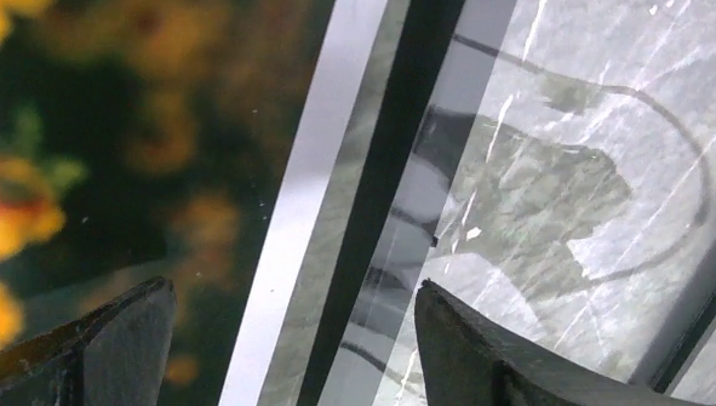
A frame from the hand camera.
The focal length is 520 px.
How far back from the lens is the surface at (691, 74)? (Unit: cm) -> 27.8 cm
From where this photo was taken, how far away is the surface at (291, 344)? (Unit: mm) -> 211 mm
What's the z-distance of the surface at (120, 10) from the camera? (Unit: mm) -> 123 mm
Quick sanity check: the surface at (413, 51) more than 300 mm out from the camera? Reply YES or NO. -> NO
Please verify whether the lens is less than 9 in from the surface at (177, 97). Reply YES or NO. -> YES
